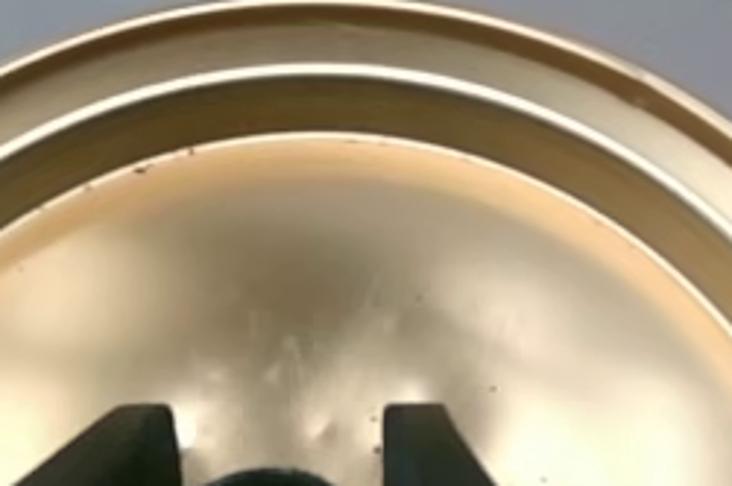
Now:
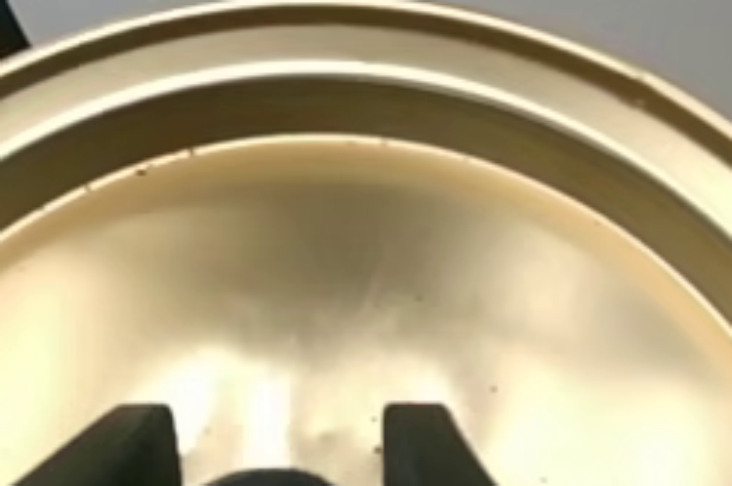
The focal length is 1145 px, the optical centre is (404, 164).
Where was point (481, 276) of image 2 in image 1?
moved
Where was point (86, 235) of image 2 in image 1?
moved
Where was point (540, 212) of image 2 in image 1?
moved
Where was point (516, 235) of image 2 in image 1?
moved
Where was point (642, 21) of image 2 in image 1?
out of view
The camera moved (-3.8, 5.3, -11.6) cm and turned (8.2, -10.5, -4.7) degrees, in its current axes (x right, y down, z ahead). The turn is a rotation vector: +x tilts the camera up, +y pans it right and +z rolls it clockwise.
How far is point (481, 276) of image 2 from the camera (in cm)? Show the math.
Same point in image 1: it moved, so can't triangulate
Depth by eye ≈ 15.5 cm
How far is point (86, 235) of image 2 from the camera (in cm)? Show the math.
Same point in image 1: it moved, so can't triangulate
Depth by eye ≈ 16.0 cm
